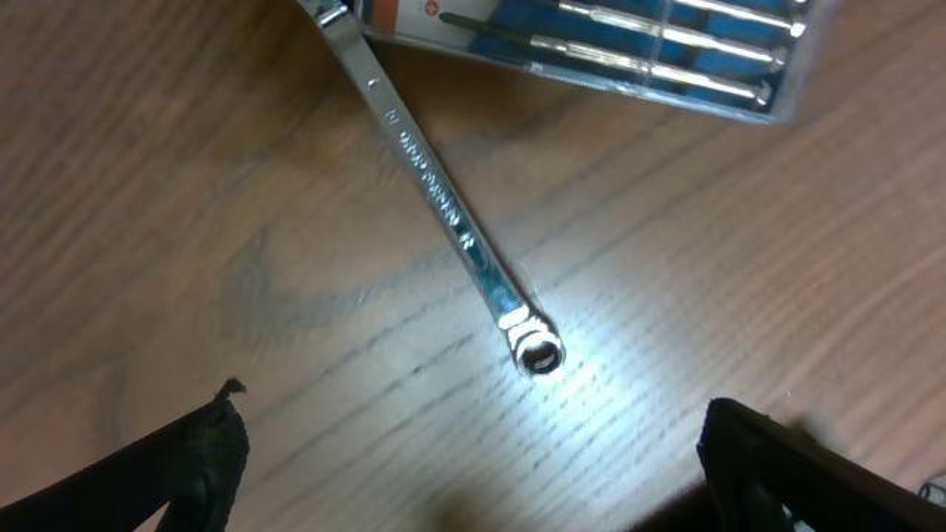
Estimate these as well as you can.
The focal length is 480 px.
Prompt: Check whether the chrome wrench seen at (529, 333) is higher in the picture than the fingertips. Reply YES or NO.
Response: YES.

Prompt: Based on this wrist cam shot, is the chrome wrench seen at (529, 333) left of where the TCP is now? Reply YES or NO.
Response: NO.

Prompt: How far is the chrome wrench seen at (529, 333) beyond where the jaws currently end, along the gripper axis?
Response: 3.1in.

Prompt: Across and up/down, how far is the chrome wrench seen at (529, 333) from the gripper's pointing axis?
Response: Right: 0.9in, down: 1.0in.

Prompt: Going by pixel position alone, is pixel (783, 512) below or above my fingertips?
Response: Below.

